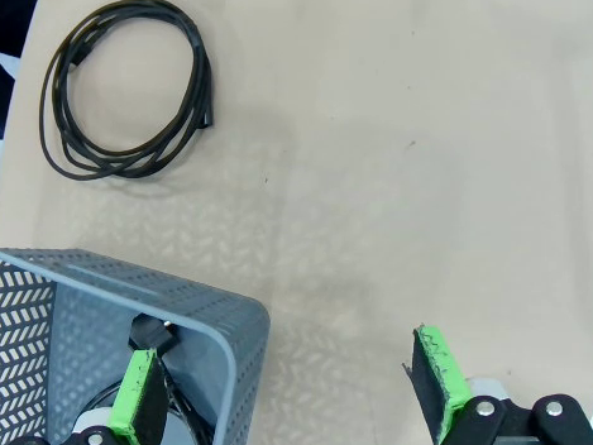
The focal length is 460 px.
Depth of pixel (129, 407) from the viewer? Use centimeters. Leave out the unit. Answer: 9.7
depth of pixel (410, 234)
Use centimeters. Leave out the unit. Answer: 34.0
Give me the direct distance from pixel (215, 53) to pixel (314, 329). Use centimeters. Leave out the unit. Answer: 23.9
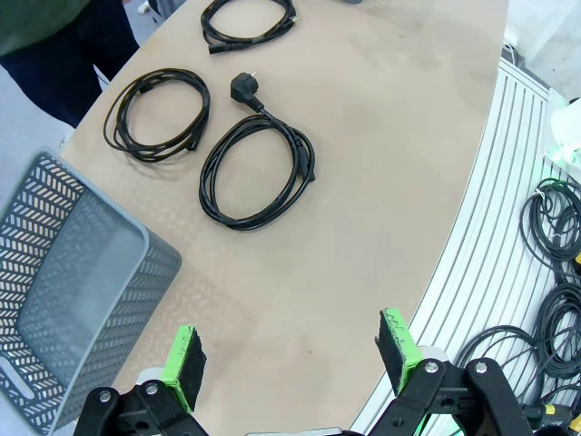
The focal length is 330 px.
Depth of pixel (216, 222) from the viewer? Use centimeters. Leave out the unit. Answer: 42.5
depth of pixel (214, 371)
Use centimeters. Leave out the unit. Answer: 38.3
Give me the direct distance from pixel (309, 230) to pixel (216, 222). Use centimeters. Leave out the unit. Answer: 12.2
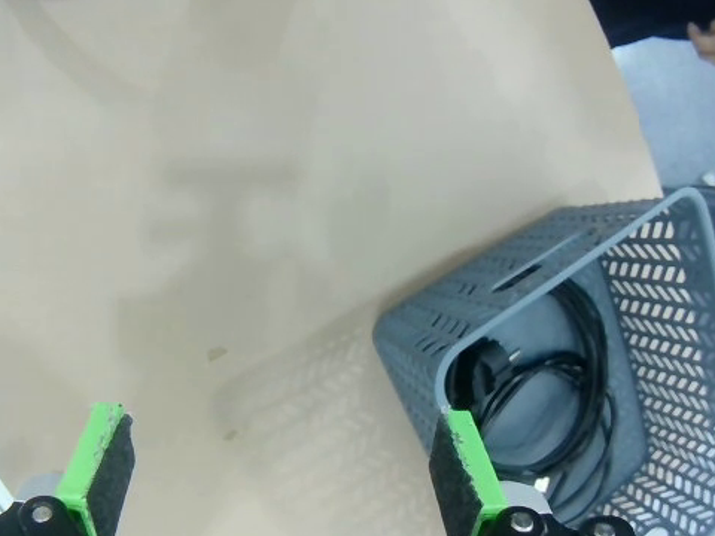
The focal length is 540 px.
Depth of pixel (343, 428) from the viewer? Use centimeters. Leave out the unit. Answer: 37.6
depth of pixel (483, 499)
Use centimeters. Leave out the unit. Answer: 9.6
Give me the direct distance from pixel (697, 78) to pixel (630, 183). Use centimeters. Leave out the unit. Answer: 165.0
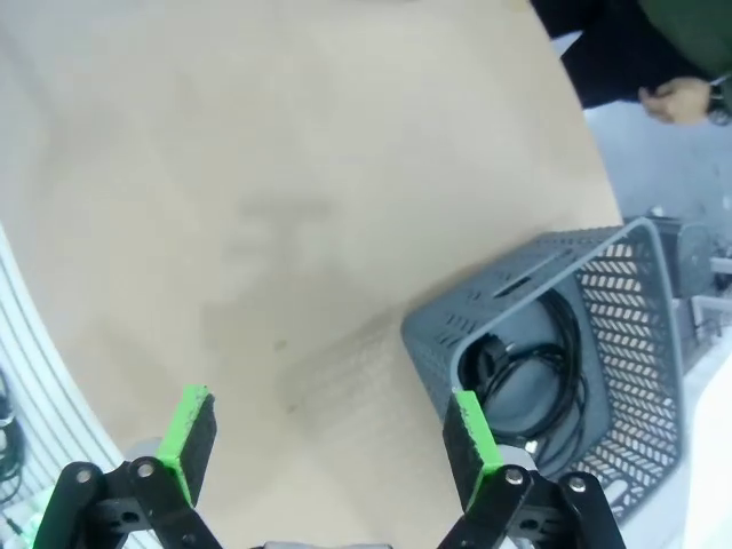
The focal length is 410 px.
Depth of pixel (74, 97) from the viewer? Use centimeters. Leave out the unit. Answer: 27.8
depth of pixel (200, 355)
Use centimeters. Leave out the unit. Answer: 33.2
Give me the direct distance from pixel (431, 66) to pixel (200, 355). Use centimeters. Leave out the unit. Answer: 33.6
